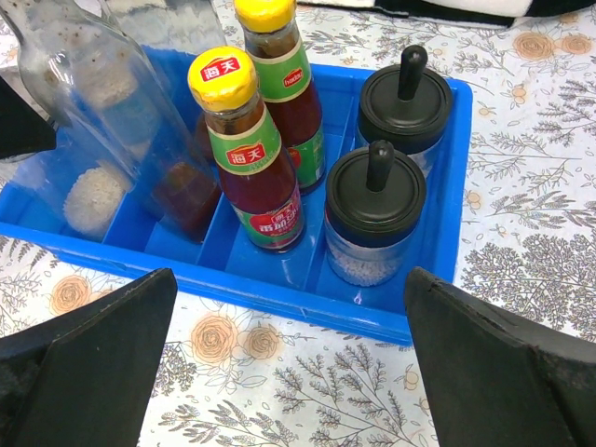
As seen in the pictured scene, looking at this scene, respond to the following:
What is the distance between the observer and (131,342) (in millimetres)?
110

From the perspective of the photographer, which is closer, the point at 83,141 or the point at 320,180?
the point at 83,141

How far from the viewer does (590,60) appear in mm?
407

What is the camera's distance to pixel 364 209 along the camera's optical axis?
23.9 centimetres

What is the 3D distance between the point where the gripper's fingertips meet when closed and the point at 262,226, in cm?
15.3

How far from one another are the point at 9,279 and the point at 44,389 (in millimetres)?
386

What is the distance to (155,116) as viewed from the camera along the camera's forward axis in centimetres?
24.0

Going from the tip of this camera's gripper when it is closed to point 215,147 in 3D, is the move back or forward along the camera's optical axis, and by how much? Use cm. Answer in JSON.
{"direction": "forward", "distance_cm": 8.1}

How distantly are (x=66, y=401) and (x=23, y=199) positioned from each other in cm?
31.2

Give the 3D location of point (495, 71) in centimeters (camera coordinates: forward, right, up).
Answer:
(41.7, 20.3, 15.6)

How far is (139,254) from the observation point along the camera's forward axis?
28.0 cm

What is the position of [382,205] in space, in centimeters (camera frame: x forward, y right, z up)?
(23.9, 5.0, 1.1)

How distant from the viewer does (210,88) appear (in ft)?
0.615

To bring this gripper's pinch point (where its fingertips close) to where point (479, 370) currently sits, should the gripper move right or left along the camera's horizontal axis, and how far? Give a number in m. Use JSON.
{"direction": "right", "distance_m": 0.045}

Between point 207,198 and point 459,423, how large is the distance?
10.48 inches

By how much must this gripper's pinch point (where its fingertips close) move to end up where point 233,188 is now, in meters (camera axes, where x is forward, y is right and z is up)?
(0.109, -0.038, 0.042)

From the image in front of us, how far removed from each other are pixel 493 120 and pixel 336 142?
0.500 feet

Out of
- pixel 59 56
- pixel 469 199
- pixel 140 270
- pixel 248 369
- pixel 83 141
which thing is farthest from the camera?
pixel 469 199

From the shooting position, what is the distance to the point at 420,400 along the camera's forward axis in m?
0.299

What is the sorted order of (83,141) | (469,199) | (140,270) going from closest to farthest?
1. (83,141)
2. (140,270)
3. (469,199)

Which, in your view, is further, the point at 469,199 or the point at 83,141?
the point at 469,199

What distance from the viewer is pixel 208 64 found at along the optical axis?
19.3cm

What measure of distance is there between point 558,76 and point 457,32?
11.3cm

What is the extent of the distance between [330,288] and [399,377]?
0.284 ft

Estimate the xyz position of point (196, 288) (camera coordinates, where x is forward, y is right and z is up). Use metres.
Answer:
(0.316, -0.080, -0.051)

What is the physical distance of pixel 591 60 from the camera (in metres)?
0.408

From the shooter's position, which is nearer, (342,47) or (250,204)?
(250,204)
